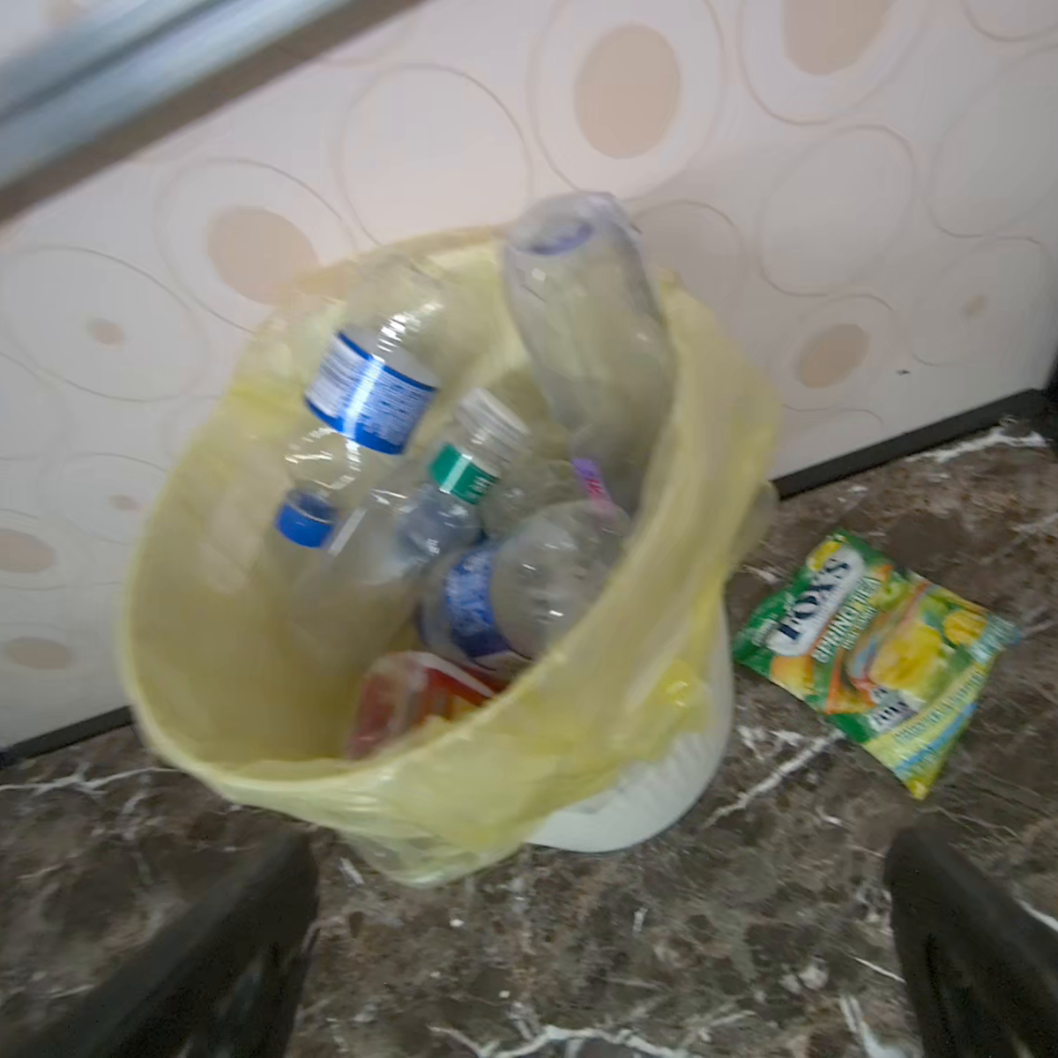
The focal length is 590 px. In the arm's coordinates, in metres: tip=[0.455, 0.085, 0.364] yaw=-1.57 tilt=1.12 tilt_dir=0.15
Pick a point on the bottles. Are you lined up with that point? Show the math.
Bottles: pixel (370, 395)
Spot straight below the gripper: (771, 951)
Error right in the image: about -0.137 m
Error up in the image: about 0.212 m
Image right, in the arm's axes = (cos(yaw), sin(yaw)) = (cos(-1.57), sin(-1.57)) = (0.001, -1.000)
Image up, in the arm's axes = (-sin(yaw), cos(yaw)) = (1.000, 0.001)
Move = error right * image right + error up * image up = -0.137 * (0.001, -1.000) + 0.212 * (1.000, 0.001) = (0.212, 0.137) m
Target = tip + move = (0.455, 0.085) + (0.212, 0.137) = (0.667, 0.222) m
Length of the move = sqrt(0.212^2 + 0.137^2) = 0.252 m
Lined up (within 0.02 m)? 0.252 >= 0.02, so no
